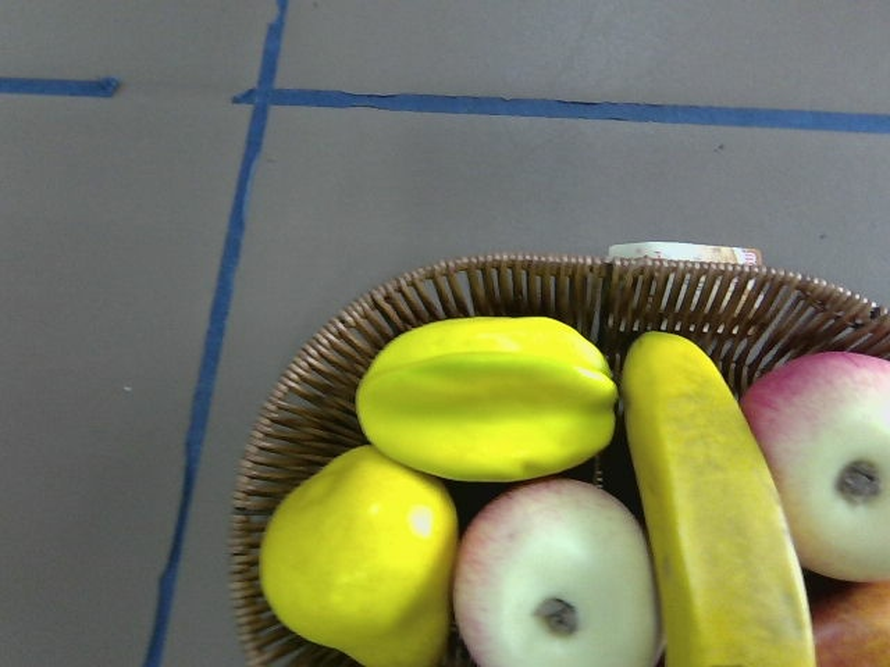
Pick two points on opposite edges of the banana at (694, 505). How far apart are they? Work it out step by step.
Physical size ≈ 3.4 cm
Endpoints: (646, 514), (776, 491)
Size in pixels = √((776 - 646)² + (514 - 491)²) = 132 px
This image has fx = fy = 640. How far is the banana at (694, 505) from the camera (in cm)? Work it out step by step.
Distance = focal length · physical size / size in pixels = 640 · 3.4 / 132 = 16.5 cm
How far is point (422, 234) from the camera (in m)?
0.31
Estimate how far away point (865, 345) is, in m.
0.24
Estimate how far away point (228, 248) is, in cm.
32.6
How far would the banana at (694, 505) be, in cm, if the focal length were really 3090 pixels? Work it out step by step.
Distance = focal length · physical size / size in pixels = 3090 · 3.4 / 132 = 79.6 cm
